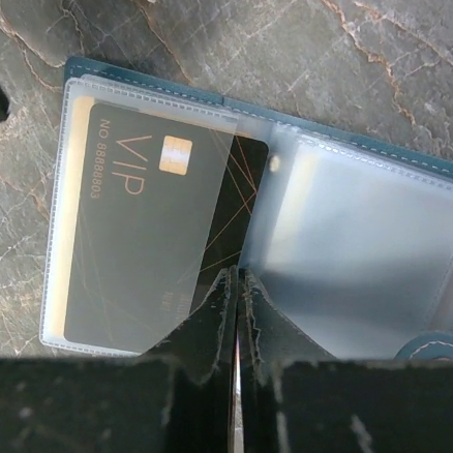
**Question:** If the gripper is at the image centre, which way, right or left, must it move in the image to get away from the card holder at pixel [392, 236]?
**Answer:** left

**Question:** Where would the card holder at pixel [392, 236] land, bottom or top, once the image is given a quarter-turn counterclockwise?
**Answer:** top

